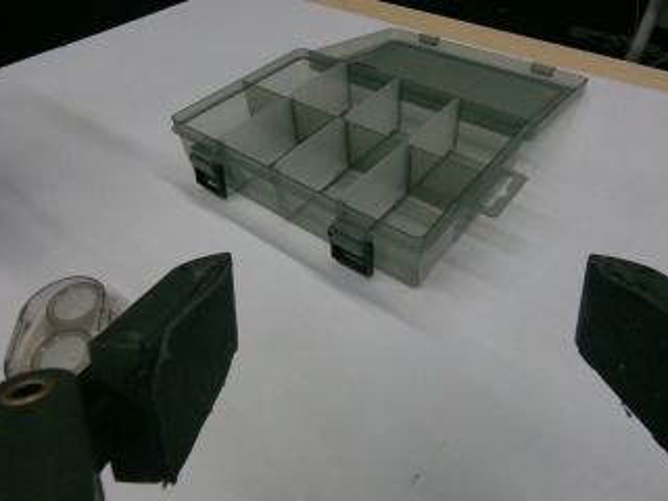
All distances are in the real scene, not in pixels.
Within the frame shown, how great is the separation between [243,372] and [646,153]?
12.28 inches

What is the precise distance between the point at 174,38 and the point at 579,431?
0.514 metres

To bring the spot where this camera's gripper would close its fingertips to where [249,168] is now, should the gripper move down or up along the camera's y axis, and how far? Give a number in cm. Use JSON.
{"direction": "up", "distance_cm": 5.5}

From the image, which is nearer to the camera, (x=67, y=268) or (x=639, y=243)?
(x=639, y=243)

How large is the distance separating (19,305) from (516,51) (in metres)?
0.492

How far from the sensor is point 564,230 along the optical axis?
10.49 inches

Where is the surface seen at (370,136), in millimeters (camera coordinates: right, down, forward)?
(23, -72, 285)

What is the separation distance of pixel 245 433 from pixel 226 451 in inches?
0.41

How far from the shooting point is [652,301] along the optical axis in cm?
6.9

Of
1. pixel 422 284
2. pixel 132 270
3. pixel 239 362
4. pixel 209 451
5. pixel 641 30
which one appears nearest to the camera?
pixel 209 451

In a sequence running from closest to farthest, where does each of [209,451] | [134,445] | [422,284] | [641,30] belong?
[134,445] → [209,451] → [422,284] → [641,30]

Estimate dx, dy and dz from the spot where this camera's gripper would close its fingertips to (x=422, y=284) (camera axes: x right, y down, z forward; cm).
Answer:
(3.2, 1.3, 13.5)

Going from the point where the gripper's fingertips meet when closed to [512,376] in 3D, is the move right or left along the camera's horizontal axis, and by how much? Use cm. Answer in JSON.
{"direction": "right", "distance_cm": 6.6}

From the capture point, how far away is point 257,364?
0.223 m

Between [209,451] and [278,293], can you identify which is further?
[278,293]

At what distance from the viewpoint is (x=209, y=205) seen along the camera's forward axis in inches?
12.03

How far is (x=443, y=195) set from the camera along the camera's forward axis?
0.275 m

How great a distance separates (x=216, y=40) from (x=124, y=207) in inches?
10.31

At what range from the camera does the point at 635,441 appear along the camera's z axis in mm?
182

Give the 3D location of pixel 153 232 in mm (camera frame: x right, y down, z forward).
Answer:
(-112, -11, 292)

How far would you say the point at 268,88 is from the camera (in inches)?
13.98

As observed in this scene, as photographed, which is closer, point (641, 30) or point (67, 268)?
point (67, 268)

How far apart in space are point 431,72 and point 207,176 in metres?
0.224

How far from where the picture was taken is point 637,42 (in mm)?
1158

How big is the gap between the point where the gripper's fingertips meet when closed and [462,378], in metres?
0.118

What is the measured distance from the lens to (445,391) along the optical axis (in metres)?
0.204

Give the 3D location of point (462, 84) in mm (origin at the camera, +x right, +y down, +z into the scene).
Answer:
(110, -143, 382)
